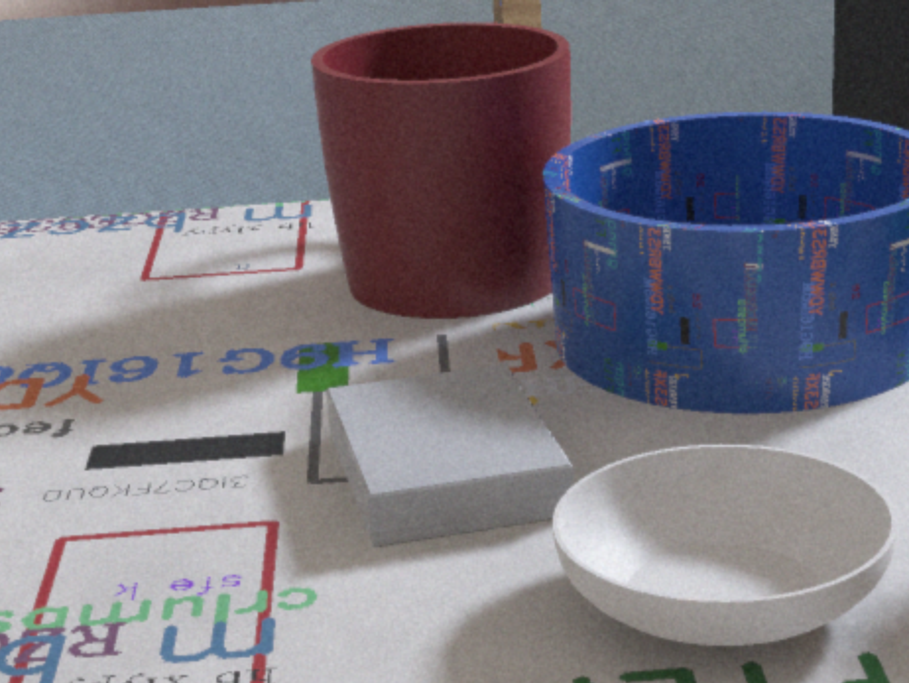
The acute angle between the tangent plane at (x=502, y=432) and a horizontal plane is 0 deg.
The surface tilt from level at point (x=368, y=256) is 84 deg.
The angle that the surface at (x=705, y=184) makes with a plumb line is 2 deg.
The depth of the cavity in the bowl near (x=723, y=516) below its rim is 2.1 centimeters.
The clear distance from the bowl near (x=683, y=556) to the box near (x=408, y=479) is 2.0 centimeters.
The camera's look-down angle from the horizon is 22 deg.
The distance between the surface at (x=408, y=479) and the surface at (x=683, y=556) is 7.7 centimeters.
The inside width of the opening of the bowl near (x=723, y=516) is 8.1 centimeters.
